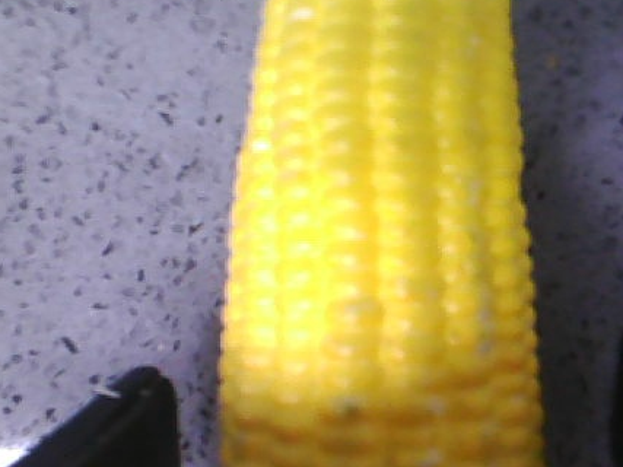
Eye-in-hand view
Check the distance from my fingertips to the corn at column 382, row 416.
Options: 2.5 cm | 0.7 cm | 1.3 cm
2.5 cm
